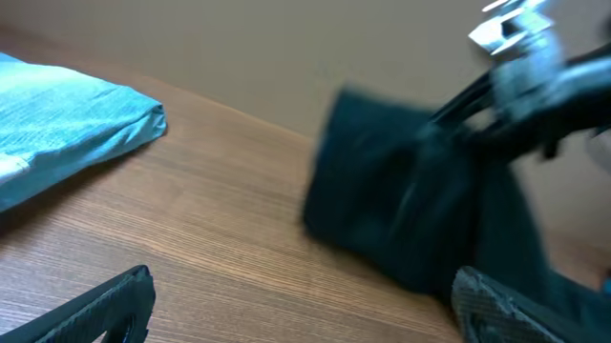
Q: left or right for the cloth at pixel (77, 119)
A: Left
Q: left or right for the dark fabric at pixel (416, 203)
A: Right
Q: The dark fabric at pixel (416, 203): still ahead of the fingertips after they advance 0.1 m in the direction they face? True or false?
A: True
Q: The cloth at pixel (77, 119) is how far from the camera?
A: 0.336 m
